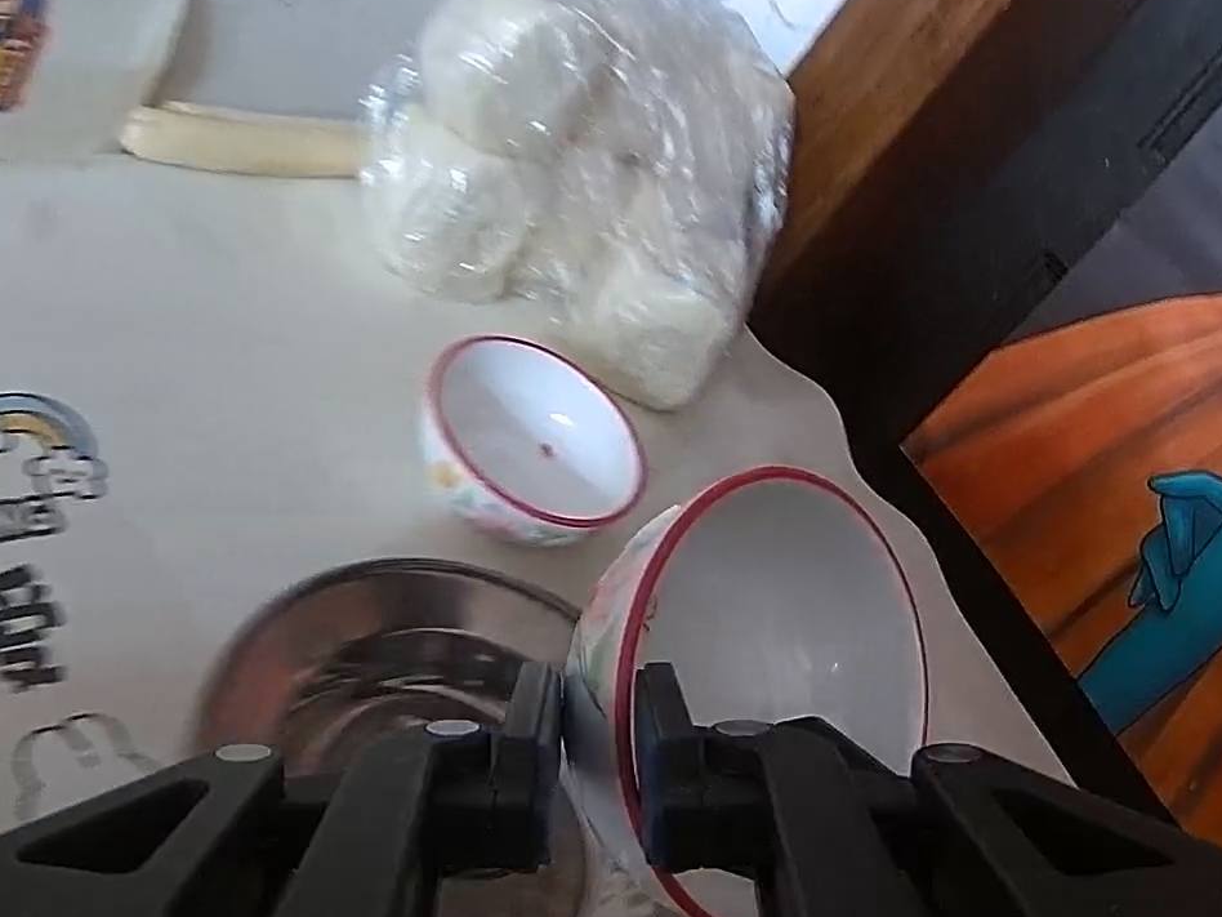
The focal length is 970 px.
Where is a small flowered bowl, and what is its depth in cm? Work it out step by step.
Pixel: (534, 455)
Opposite edges: (428, 381), (624, 512)
Span in the image = sqrt((624 - 428)^2 + (512 - 381)^2) = 236 px
Physical span ≈ 8.6 cm
Depth = focal length * physical span / span in the image = 970 * 8.6 / 236 = 35.3 cm
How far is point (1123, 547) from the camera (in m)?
0.665
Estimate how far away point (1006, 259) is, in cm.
69.1
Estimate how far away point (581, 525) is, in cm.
33.0
